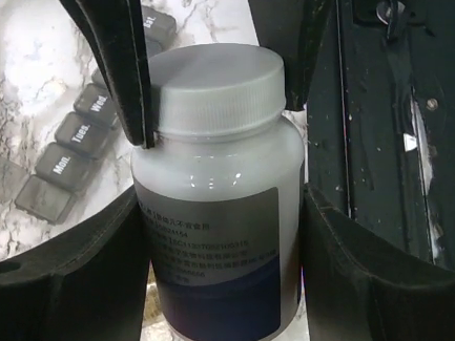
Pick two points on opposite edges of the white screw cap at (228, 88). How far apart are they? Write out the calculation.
True size ≈ 3.2 cm
Edge pixels: (155, 94), (284, 84)
Apparent size = √((284 − 155)² + (94 − 84)²) = 129 px
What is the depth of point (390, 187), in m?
0.345
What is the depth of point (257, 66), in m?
0.103
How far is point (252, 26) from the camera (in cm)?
39.1
